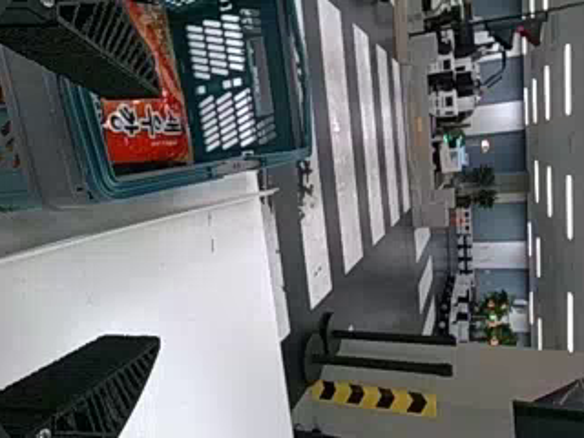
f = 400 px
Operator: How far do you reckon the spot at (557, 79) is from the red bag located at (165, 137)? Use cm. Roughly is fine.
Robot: About 956cm, straight-line.
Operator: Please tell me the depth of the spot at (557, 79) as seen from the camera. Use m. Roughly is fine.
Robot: It's 7.70m away.
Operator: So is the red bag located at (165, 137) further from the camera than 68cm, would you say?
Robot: no
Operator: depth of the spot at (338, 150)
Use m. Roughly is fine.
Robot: 3.26m from the camera.
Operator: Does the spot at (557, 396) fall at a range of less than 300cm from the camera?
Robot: yes
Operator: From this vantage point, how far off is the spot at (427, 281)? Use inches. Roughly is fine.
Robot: Somewhere near 312in.
